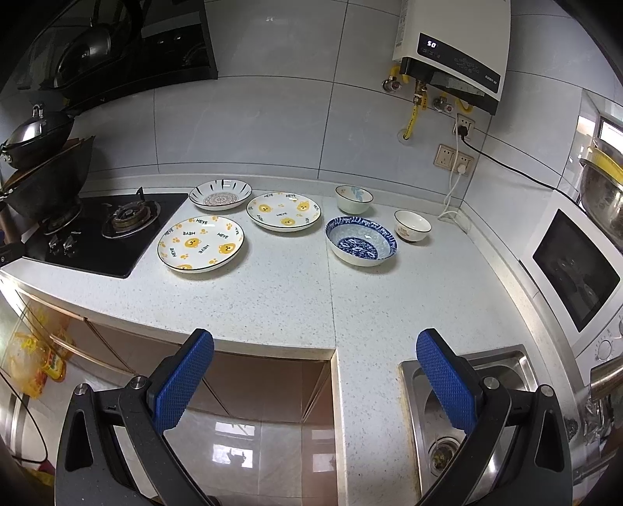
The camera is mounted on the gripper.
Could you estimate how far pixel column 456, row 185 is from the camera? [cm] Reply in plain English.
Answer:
Along the camera's viewing axis, pixel column 456, row 185 is 76.3 cm out.
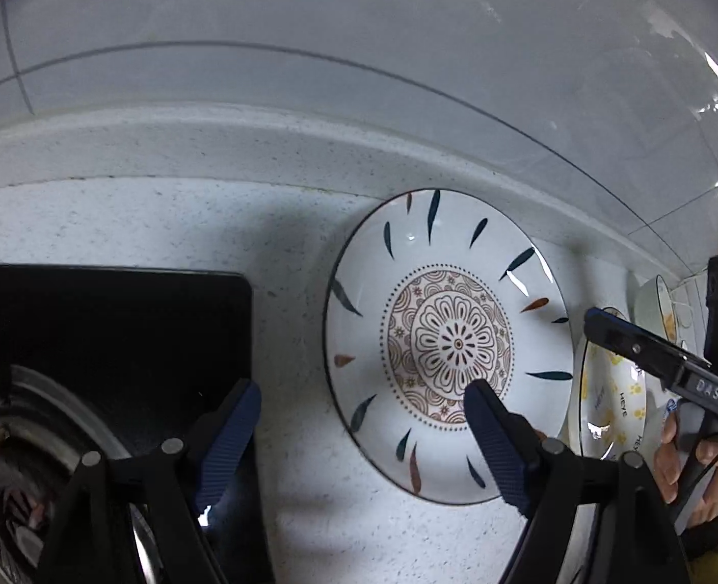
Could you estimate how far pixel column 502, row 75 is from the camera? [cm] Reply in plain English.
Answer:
Along the camera's viewing axis, pixel column 502, row 75 is 11.9 cm out.
